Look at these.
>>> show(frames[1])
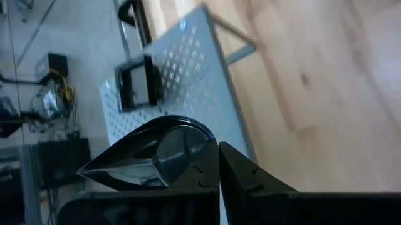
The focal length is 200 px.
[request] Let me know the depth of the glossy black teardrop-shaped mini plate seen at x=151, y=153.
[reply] ~124 mm
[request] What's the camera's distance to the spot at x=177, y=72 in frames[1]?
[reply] ~238 mm
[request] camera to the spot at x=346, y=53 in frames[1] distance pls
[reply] ~267 mm
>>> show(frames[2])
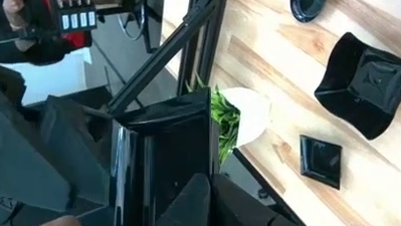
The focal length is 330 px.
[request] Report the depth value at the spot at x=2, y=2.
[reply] ~1589 mm
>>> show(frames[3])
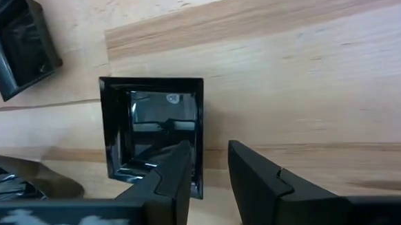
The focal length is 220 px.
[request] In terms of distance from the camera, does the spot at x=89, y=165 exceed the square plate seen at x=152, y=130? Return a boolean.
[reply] true
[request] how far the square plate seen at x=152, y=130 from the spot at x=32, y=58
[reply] ~102 mm
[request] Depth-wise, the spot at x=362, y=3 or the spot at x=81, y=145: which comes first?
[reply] the spot at x=362, y=3
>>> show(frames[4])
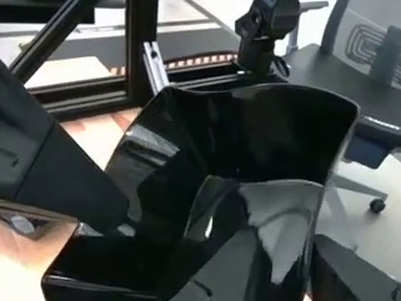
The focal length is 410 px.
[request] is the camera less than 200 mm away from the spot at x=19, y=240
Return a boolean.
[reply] false
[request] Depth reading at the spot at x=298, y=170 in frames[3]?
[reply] ~111 mm
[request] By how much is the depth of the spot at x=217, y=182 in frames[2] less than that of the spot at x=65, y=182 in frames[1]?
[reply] 2013 mm
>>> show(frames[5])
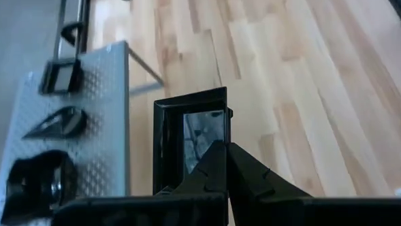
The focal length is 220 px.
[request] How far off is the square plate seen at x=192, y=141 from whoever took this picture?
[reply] ~135 mm
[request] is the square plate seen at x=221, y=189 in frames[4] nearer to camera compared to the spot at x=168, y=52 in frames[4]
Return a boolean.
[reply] true
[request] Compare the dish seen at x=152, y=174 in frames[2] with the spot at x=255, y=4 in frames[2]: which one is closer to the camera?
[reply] the dish seen at x=152, y=174 in frames[2]
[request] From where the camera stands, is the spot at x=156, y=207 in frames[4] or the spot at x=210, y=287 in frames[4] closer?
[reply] the spot at x=210, y=287 in frames[4]
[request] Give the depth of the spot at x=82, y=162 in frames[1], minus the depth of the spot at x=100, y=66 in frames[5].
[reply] 1928 mm
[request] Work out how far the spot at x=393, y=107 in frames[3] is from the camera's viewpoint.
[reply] ~93 mm
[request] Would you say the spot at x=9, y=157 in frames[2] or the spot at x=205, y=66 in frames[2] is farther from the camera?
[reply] the spot at x=205, y=66 in frames[2]
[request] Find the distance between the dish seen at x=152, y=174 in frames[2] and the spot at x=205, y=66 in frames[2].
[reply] ~476 mm
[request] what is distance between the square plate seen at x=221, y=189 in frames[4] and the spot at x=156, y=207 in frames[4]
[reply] ~26 mm
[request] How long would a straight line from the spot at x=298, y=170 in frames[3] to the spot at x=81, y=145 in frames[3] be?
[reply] ~147 mm
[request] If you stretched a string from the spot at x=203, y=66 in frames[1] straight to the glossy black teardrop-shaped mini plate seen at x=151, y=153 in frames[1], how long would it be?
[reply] ~123 mm
